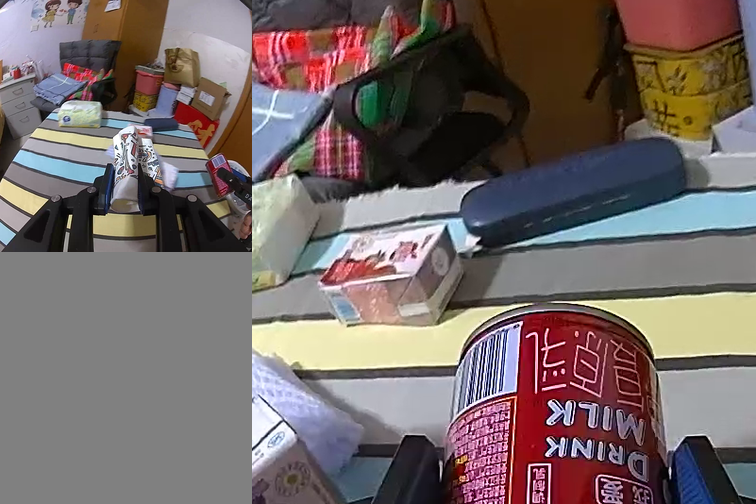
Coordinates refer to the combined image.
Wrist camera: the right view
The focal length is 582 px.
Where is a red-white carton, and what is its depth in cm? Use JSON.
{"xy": [394, 272], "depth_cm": 29.9}
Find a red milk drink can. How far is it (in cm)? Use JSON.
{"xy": [557, 502], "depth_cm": 9.3}
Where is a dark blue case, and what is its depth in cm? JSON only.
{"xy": [570, 192], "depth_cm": 34.6}
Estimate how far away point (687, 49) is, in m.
0.886
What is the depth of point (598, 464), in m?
0.099
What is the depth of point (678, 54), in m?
0.895
